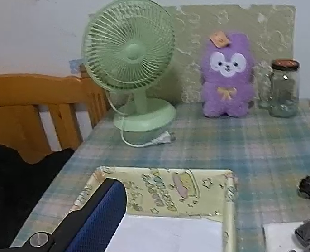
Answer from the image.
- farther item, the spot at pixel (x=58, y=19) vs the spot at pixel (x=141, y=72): the spot at pixel (x=58, y=19)
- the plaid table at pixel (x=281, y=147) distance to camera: 0.548 m
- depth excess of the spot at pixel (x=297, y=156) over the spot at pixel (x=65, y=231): 0.424 m
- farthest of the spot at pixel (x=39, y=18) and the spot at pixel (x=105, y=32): the spot at pixel (x=39, y=18)
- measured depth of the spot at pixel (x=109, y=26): 0.555 m
